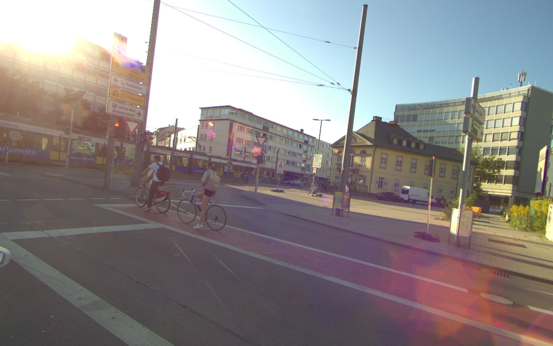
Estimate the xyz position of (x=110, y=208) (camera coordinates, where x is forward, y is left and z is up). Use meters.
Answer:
(8.68, 5.10, -0.82)

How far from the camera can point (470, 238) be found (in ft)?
33.0

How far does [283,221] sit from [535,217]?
20485 mm

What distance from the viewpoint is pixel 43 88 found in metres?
44.2

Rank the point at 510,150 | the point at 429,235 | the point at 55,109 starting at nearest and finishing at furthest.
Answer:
1. the point at 429,235
2. the point at 55,109
3. the point at 510,150

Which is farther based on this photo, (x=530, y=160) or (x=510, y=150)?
(x=510, y=150)

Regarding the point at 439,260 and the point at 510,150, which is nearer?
the point at 439,260

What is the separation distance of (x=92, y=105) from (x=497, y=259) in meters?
58.4

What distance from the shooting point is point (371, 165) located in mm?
50520

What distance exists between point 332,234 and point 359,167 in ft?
147

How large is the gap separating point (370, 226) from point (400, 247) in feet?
10.6

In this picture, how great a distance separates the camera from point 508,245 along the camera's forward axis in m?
11.7

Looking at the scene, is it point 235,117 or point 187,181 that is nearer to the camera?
point 187,181

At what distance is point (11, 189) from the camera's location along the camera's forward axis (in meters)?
9.85

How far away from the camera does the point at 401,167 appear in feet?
173

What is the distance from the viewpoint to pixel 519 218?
773 inches

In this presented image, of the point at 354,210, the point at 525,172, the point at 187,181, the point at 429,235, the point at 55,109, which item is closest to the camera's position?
the point at 429,235

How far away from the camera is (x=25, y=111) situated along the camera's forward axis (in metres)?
42.7

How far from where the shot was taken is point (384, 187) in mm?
51624

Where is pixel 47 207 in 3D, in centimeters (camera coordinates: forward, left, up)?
(758, 613, -68)

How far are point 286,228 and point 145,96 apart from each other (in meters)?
12.3

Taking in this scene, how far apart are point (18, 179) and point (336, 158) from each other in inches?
1983

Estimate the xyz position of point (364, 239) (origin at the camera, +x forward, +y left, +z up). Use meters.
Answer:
(9.67, -2.96, -1.93)
